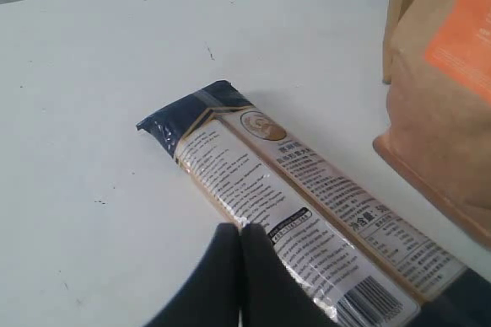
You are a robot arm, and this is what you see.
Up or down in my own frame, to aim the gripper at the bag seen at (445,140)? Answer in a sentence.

In the gripper's frame, the vertical direction toward the bag seen at (445,140) is down.

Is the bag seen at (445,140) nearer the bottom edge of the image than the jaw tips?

No.

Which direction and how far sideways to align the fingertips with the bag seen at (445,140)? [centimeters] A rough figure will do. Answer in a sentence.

The side offset from the fingertips to the bag seen at (445,140) works out to 13 cm right.

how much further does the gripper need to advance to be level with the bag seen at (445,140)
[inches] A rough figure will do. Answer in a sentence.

Along the tool axis, the bag seen at (445,140) sits beyond the tool tip by 6 in.

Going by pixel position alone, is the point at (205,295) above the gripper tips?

No.

